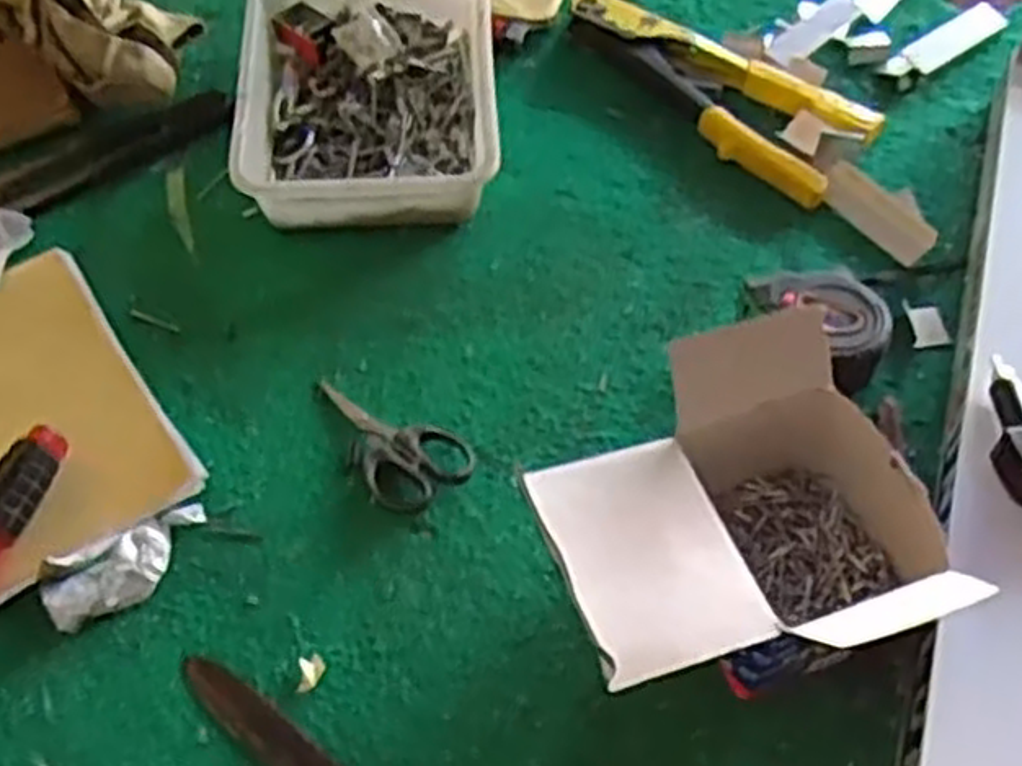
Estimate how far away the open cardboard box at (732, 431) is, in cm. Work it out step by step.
Opposite edges: (572, 598), (905, 461)
Real size ≈ 18.1 cm
Size in the image = √((905 - 572)² + (598 - 461)²) = 360 px
Focal length ≈ 1110 px
Distance = focal length · real size / size in the image = 1110 · 18.1 / 360 = 55.8 cm
